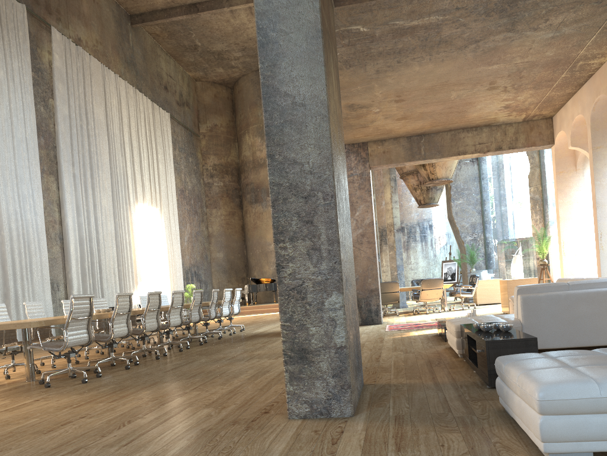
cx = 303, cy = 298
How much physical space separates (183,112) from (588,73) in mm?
19308

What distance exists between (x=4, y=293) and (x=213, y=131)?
16571 mm

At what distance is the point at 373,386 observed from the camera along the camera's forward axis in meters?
4.43

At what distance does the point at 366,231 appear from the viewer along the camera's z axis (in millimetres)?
11018

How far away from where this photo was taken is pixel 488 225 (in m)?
24.4

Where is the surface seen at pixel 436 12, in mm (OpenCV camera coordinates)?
(1498, -3219, 5864)

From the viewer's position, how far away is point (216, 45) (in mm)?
22268

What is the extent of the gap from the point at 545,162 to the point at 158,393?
22.4 meters

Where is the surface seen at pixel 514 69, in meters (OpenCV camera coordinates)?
(3.13, -3.38, 7.71)

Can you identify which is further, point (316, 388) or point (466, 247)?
point (466, 247)

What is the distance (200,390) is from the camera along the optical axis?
488 centimetres

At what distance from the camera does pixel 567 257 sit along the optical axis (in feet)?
34.1

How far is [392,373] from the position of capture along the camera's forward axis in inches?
196

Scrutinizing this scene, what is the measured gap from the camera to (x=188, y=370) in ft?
20.7

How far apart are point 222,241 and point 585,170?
58.0ft

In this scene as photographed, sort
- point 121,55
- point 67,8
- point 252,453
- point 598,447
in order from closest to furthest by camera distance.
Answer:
1. point 598,447
2. point 252,453
3. point 67,8
4. point 121,55

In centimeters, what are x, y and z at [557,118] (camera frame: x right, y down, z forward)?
(489, -346, 1003)

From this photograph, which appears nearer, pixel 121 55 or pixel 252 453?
pixel 252 453

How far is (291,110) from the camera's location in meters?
3.45

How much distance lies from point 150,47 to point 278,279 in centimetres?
2094

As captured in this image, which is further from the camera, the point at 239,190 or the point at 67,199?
the point at 239,190

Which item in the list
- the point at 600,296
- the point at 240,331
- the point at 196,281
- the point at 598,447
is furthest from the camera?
the point at 196,281

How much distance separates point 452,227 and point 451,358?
1317cm
